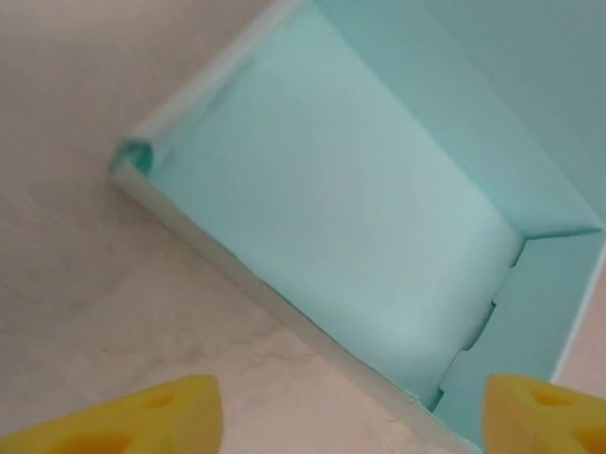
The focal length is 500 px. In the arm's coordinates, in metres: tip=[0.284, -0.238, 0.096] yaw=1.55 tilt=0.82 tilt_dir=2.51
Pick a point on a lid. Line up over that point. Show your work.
Lid: pixel (584, 32)
Going straight down, the gripper lands at: (222, 364)
Gap right in the picture ≈ 0.074 m
Gap up in the picture ≈ 0.095 m
Picture right, in the arm's axes = (cos(yaw), sin(yaw)) = (cos(1.55), sin(1.55)) = (0.021, 1.000)
Picture up, in the arm's axes = (-sin(yaw), cos(yaw)) = (-1.000, 0.021)
Move = gap right × picture right + gap up × picture up = 0.074 × (0.021, 1.000) + 0.095 × (-1.000, 0.021) = (-0.093, 0.076) m
New position = tip + move = (0.284, -0.238) + (-0.093, 0.076) = (0.191, -0.162) m
Distance to move = √((-0.093)² + 0.076²) = 0.120 m
Lined up before the move (within 0.02 m)? 0.120 ≥ 0.02, so no
